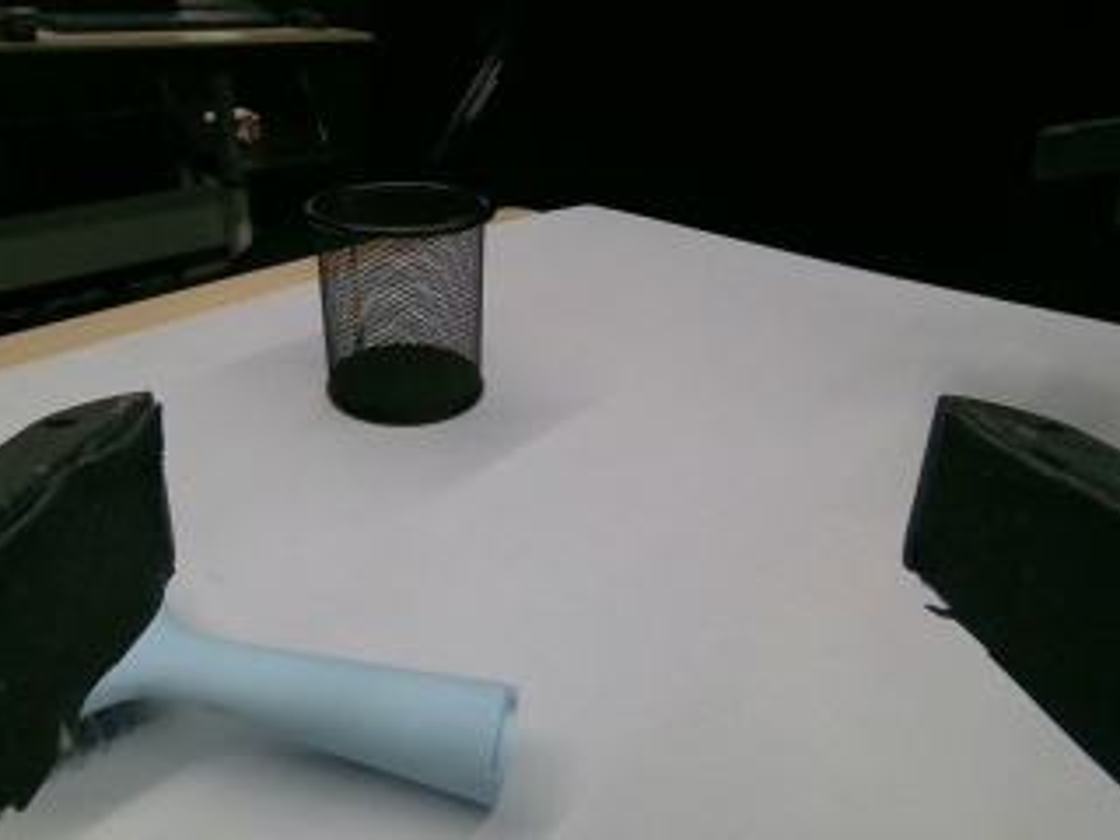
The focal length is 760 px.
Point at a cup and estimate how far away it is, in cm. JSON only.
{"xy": [404, 362], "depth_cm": 36.3}
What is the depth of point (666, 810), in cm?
20.6
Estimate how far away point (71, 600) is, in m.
0.073
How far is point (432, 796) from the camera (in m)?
0.208
